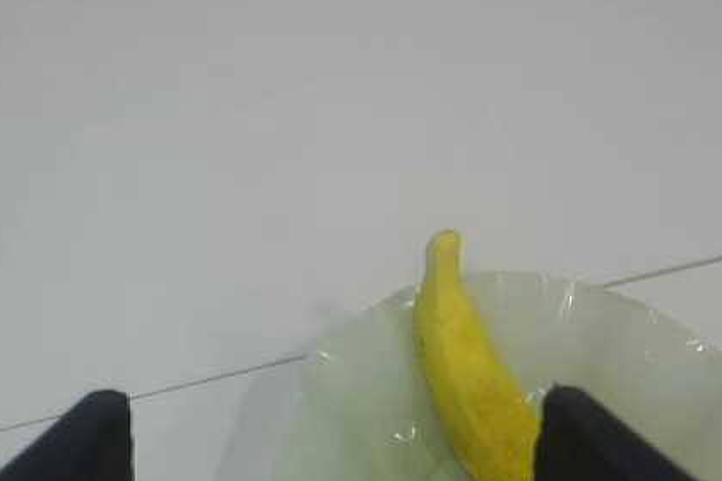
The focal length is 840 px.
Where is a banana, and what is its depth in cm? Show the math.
Location: (479, 399)
Endpoints: (440, 415), (515, 382)
Span in pixels = √((515 - 440)² + (415 - 382)²) = 82 px
True span ≈ 4.0 cm
Depth = focal length × true span / span in pixels = 840 × 4.0 / 82 = 41.0 cm
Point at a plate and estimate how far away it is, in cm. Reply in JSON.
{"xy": [693, 392], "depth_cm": 39.5}
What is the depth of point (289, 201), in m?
0.571
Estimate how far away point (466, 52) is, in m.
0.713
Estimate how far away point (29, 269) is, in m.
0.525
